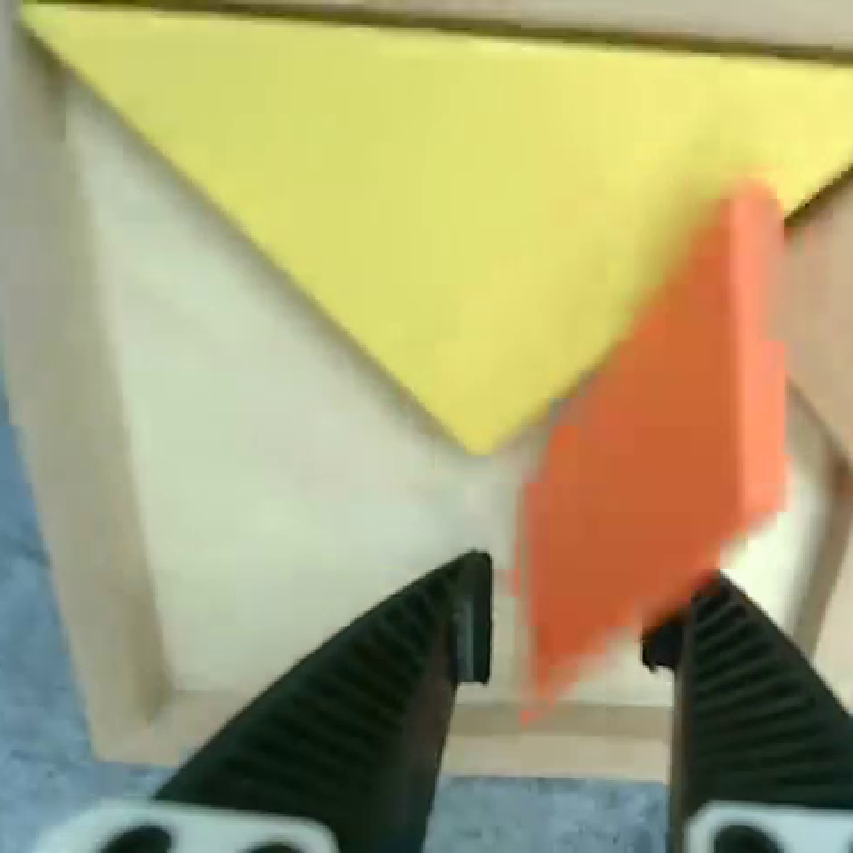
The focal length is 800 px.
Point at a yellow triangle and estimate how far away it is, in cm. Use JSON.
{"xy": [466, 215], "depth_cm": 7.9}
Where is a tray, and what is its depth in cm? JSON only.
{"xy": [32, 443], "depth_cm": 9.0}
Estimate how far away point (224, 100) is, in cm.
7.5
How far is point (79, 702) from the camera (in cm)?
12.3
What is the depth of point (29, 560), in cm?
11.0
